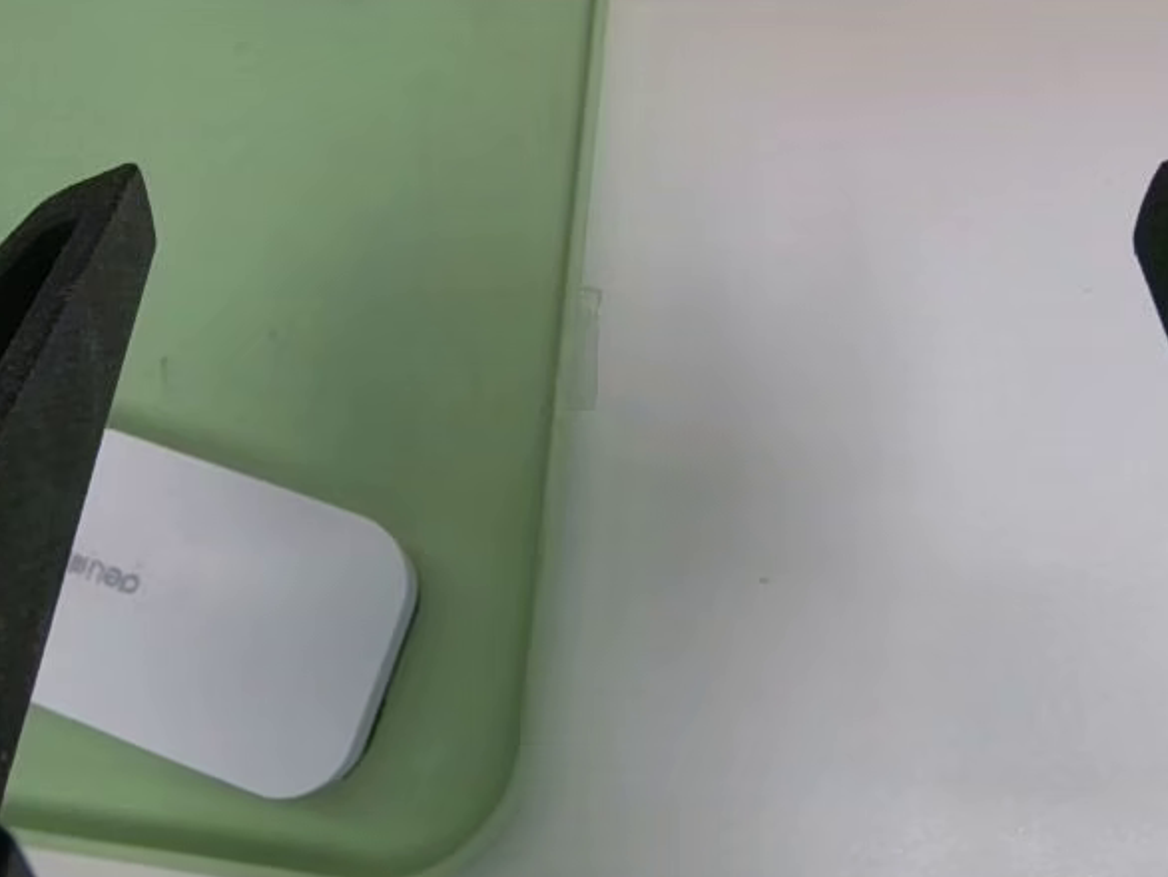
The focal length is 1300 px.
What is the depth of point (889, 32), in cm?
33.3
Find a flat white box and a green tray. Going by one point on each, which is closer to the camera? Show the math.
Flat white box: at (240, 622), depth ≈ 27.7 cm
Green tray: at (40, 32), depth ≈ 38.5 cm
Comparison: 27.7 < 38.5
Closer to the camera: flat white box
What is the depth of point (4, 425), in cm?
8.5
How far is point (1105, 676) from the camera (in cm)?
26.9
